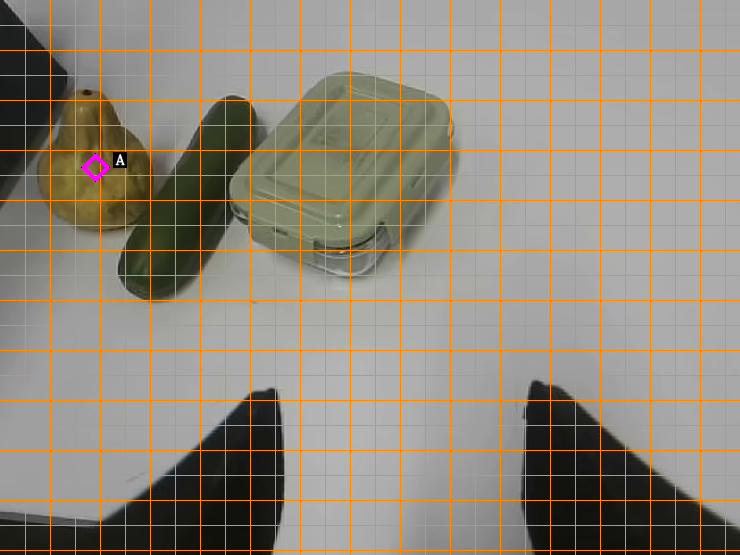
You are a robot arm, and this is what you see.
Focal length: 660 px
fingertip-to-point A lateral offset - Left by 18.4 centimetres
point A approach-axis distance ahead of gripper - 31.4 centimetres
